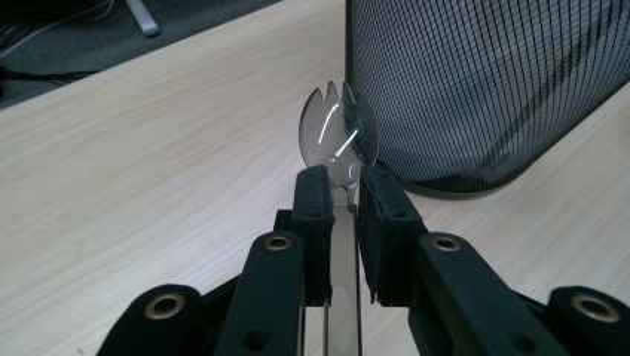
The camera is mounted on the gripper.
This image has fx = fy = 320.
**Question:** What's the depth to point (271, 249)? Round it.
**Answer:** Depth: 0.07 m.

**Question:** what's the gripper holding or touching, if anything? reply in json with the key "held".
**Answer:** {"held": "translucent plastic spork"}

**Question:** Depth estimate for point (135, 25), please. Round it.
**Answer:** Its depth is about 1.56 m.

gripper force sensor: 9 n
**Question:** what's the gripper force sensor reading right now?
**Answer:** it's reading 9 n.

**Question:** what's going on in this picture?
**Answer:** a black gripper has a see-through spork between its fingers above a light wood-look surface, with a black mesh container nearby.

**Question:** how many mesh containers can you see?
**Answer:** there's one mesh container.

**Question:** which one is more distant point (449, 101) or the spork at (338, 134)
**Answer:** Point (449, 101) is deeper.

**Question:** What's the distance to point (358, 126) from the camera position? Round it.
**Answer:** Its depth is about 0.12 m.

